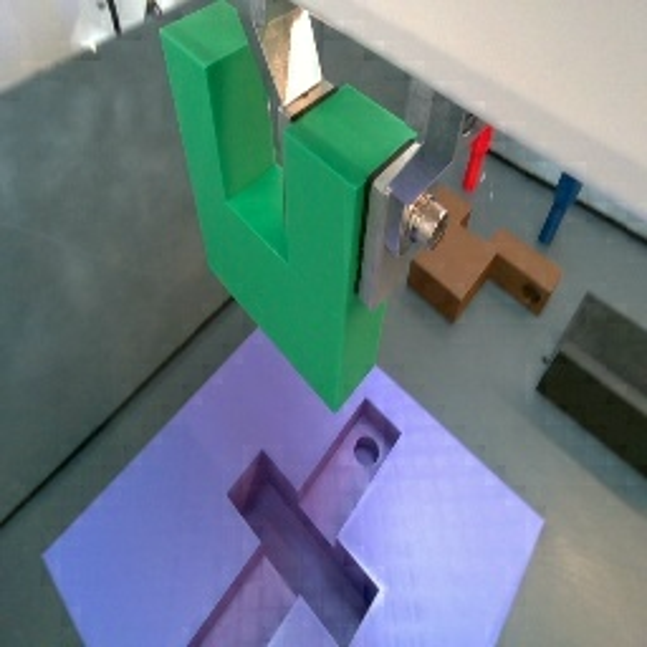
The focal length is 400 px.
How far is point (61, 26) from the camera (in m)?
0.706
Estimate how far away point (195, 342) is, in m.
0.391
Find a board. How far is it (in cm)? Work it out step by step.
Location: (178, 532)
Edges: (107, 489), (509, 489)
Span in the image = 509 − 107 = 402 px
Actual span ≈ 27.3 cm
Distance = focal length × actual span ÷ span in the image = 400 × 27.3 ÷ 402 = 27.2 cm
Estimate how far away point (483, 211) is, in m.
0.489
